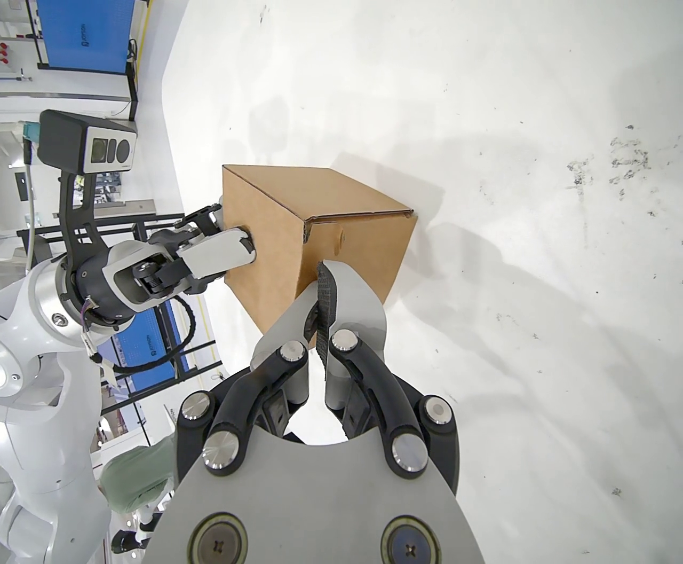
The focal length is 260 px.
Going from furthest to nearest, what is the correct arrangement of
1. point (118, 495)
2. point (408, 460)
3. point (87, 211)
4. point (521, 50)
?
point (118, 495) > point (87, 211) > point (521, 50) > point (408, 460)

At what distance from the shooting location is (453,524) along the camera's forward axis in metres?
0.05

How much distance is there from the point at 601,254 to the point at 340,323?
10.4cm

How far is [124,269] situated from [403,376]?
0.682 ft

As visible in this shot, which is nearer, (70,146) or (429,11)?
(429,11)

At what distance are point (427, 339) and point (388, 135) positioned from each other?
12.4 cm

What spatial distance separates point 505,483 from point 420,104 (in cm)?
21.7

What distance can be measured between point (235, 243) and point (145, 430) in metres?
4.98

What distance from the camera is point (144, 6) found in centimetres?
239.0

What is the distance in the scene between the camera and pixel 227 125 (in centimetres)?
29.2

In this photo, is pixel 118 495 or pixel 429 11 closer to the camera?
pixel 429 11

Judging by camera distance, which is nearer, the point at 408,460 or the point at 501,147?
the point at 408,460

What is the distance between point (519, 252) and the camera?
0.11 m

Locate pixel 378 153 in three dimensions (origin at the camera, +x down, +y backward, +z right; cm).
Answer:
(-7.3, -15.4, 3.0)

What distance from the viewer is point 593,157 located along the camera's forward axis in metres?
0.08

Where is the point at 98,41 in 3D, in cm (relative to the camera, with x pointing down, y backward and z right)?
(-266.4, -261.9, -260.8)

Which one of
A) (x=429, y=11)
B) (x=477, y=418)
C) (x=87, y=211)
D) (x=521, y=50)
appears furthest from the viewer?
(x=87, y=211)

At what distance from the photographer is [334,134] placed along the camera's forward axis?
17.6 cm

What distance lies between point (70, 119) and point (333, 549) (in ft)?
0.78

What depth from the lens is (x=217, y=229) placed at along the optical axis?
22.5 cm

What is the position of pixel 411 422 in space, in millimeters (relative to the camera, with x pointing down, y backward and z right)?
(36, -60, 20)

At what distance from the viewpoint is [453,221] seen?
0.427 feet

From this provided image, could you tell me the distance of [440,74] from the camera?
0.12 meters
